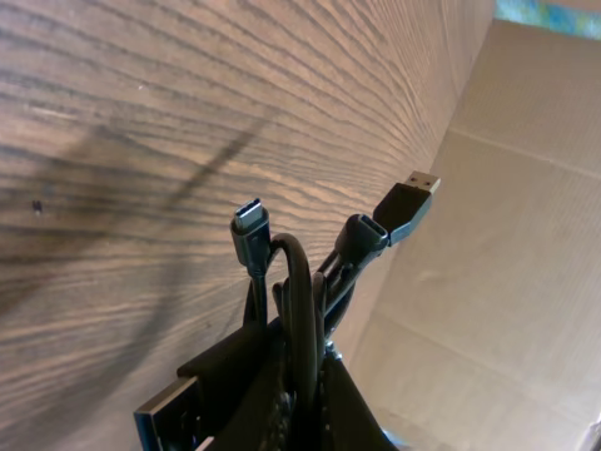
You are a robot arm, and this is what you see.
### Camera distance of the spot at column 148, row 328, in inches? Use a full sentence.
Along the camera's viewing axis, the spot at column 148, row 328 is 7.7 in out.

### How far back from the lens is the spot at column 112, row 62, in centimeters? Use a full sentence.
From the viewpoint of this photo, the spot at column 112, row 62 is 12.6 cm away.

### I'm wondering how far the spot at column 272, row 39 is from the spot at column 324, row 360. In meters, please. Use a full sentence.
Between the spot at column 324, row 360 and the spot at column 272, row 39, the distance is 0.157 m.

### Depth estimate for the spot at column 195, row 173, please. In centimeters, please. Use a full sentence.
The distance from the camera to the spot at column 195, row 173 is 18.1 cm.

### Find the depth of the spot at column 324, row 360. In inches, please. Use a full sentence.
Seen from the camera, the spot at column 324, row 360 lies at a depth of 3.3 in.

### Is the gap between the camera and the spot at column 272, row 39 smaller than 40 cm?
Yes.

